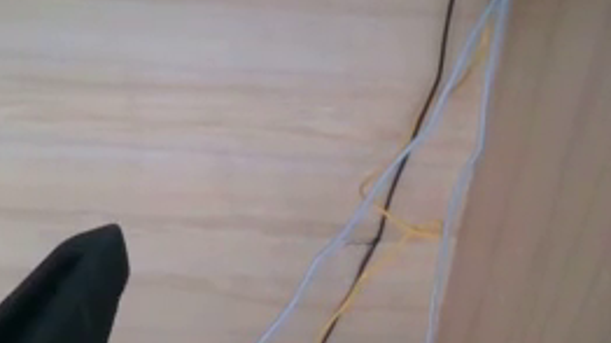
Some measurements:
Please tell me the depth of the surface at (418, 31) as seen from the camera.
(A) 42.1 cm
(B) 86.1 cm
(B)
Can you tell how far the surface at (176, 299) is from the camera?
(A) 217.5 cm
(B) 60.9 cm
(C) 115.1 cm
(D) 411.1 cm
(C)
Looking at this photo, what's the depth of the surface at (518, 250)?
(A) 50.5 cm
(B) 72.6 cm
(C) 104.5 cm
(B)
The surface at (43, 75) or the surface at (246, 297): which one is farther away from the camera?
(A) the surface at (43, 75)
(B) the surface at (246, 297)
(B)
